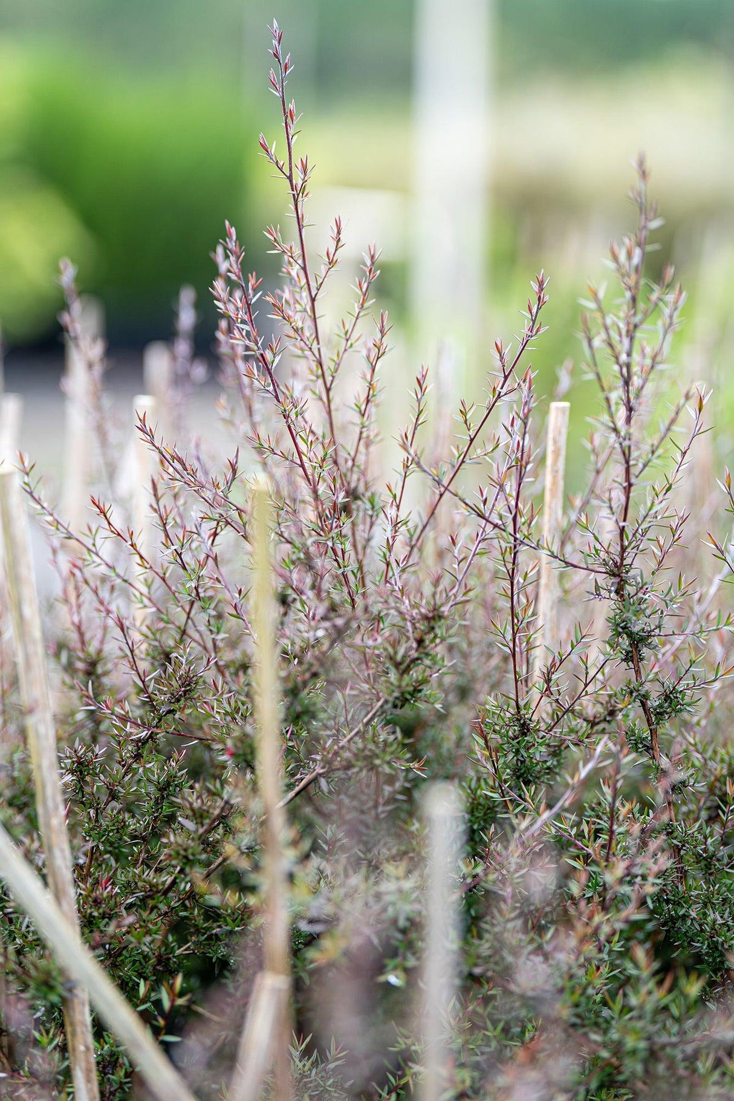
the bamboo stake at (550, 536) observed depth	78 cm
